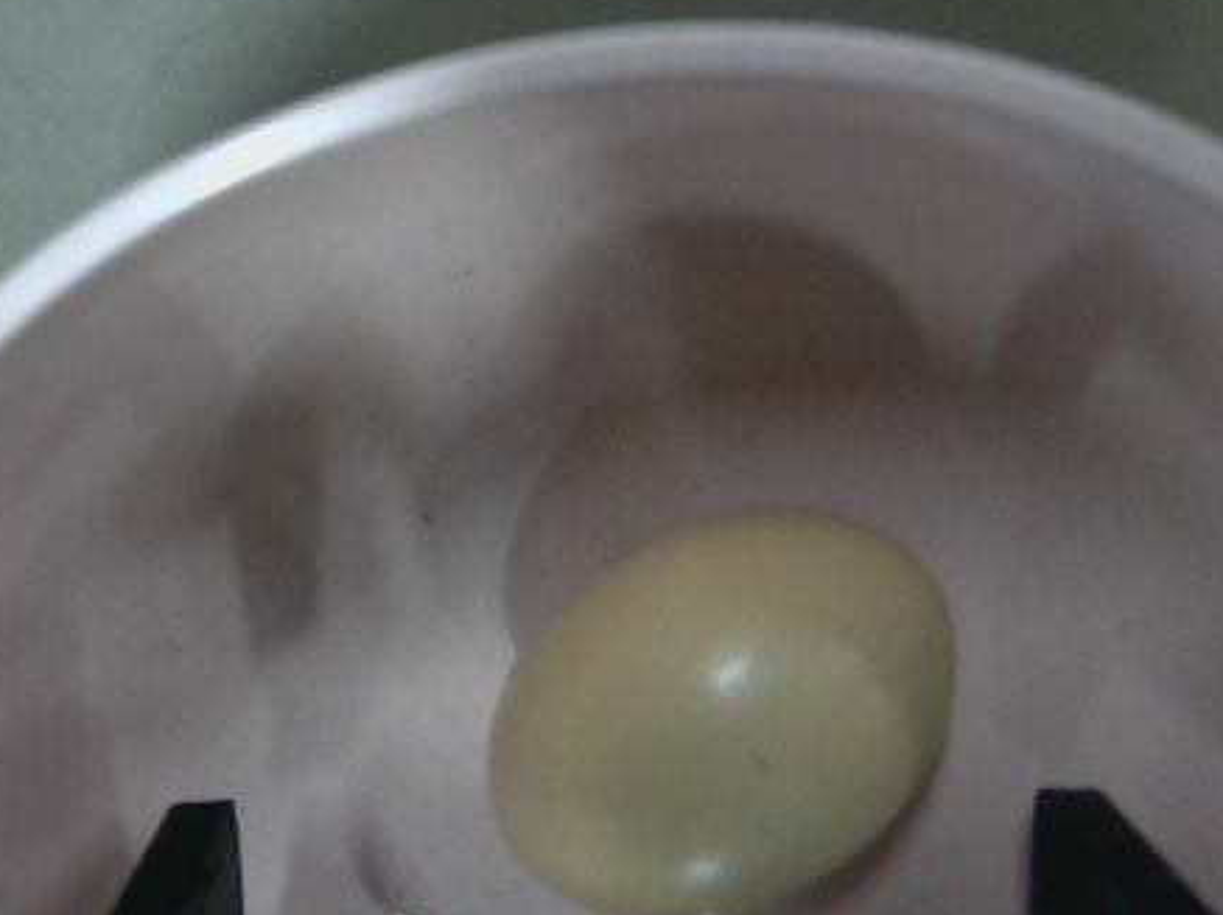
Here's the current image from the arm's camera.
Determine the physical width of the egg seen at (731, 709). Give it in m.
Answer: 0.06 m
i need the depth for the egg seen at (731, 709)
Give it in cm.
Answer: 14 cm
